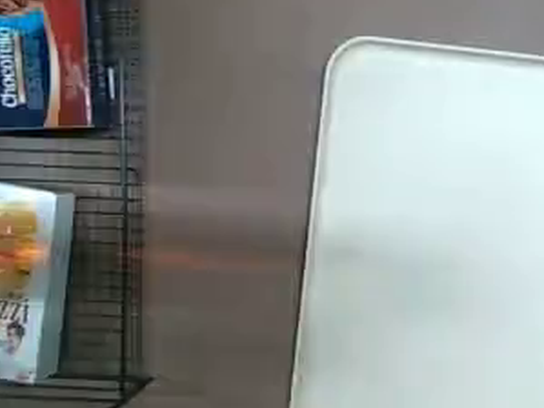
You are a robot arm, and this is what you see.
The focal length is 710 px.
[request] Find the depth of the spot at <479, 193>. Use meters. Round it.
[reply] roughly 0.57m
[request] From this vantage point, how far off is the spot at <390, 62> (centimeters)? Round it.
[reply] roughly 58cm
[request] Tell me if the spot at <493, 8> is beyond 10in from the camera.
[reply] yes
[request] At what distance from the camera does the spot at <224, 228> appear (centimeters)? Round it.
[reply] roughly 61cm
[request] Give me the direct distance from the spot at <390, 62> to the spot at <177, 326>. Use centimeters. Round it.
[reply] roughly 29cm
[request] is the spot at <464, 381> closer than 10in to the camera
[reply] no
